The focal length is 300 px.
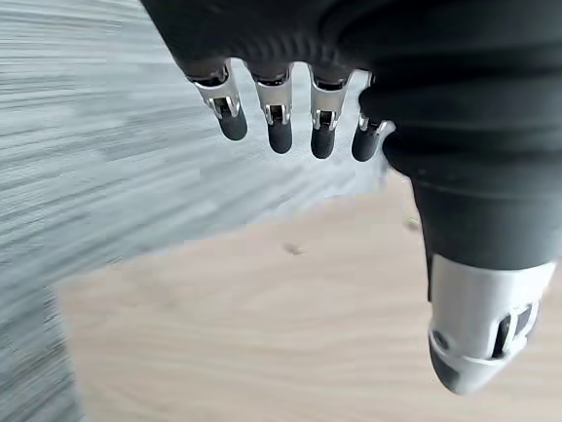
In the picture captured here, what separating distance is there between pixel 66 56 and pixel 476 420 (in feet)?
3.118

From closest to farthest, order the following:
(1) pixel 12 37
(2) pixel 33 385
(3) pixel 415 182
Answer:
1. (3) pixel 415 182
2. (2) pixel 33 385
3. (1) pixel 12 37

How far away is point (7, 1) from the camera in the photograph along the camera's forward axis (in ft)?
2.187

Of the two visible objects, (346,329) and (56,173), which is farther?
(56,173)

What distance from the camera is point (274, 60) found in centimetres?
8.5

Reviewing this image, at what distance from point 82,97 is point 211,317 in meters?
0.674

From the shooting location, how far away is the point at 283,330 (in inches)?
10.56

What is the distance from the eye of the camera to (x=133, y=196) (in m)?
0.787

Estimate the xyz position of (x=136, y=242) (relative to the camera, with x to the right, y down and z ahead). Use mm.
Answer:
(-350, 76, 765)

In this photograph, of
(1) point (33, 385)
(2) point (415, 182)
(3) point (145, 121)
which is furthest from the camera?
(3) point (145, 121)

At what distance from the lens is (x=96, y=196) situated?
2.364ft

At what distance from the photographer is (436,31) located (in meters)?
0.047

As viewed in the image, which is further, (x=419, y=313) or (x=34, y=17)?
(x=34, y=17)

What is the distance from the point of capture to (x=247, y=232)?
0.294 meters

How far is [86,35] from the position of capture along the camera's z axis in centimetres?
78.3

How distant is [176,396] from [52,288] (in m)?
0.394

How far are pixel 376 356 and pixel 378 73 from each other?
20.8 cm

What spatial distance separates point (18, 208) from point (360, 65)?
2.441 ft

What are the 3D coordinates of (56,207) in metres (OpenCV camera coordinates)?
(-0.456, -0.007, 0.655)

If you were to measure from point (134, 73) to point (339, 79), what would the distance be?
883mm

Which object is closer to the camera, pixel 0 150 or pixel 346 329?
pixel 346 329

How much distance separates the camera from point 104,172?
74.7cm

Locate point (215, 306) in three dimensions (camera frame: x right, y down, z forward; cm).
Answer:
(-7.0, 10.1, 32.6)
